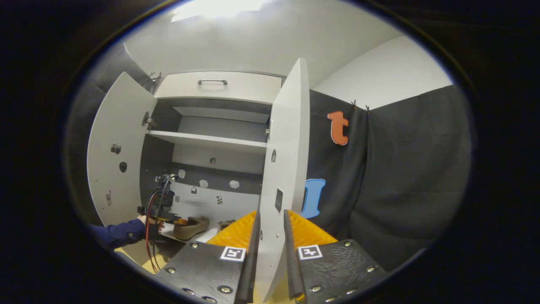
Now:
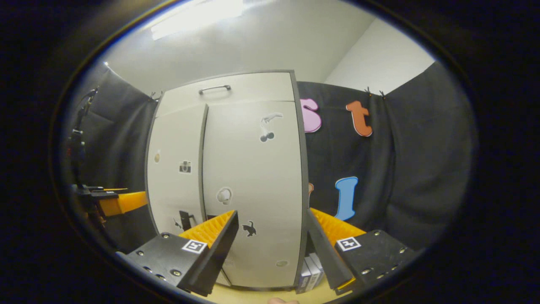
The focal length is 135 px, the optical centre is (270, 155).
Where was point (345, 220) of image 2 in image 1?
[312, 220]
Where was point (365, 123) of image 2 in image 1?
[343, 133]
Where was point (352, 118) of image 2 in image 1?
[331, 126]
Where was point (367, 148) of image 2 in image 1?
[339, 156]
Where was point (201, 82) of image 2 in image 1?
[200, 73]
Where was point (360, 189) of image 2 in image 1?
[326, 191]
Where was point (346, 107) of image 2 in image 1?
[328, 115]
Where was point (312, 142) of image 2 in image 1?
hidden
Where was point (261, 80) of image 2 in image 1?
[255, 81]
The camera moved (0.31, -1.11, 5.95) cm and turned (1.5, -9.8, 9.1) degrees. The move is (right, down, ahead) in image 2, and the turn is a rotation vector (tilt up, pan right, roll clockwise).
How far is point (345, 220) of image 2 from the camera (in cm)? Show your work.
Same point in image 1: (312, 220)
Lens distortion: too large to triangulate
Depth ~ 62.3 cm
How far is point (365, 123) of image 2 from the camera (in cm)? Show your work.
Same point in image 1: (343, 133)
Lens distortion: too large to triangulate
Depth ~ 66.9 cm
